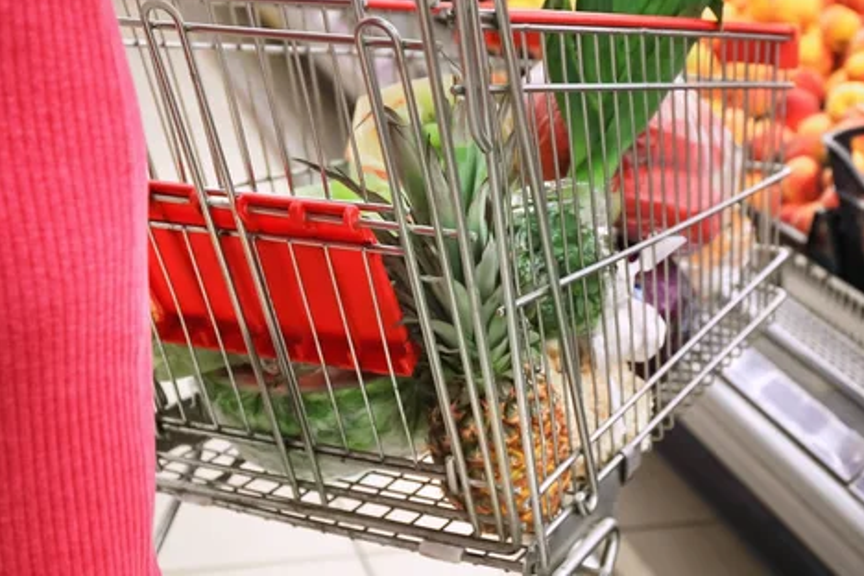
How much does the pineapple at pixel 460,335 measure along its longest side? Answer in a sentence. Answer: At full length, the pineapple at pixel 460,335 measures close to 0.34 meters.
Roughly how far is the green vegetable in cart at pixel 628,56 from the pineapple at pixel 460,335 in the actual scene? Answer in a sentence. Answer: Measured in 3D, the distance from the green vegetable in cart at pixel 628,56 to the pineapple at pixel 460,335 is 0.29 meters.
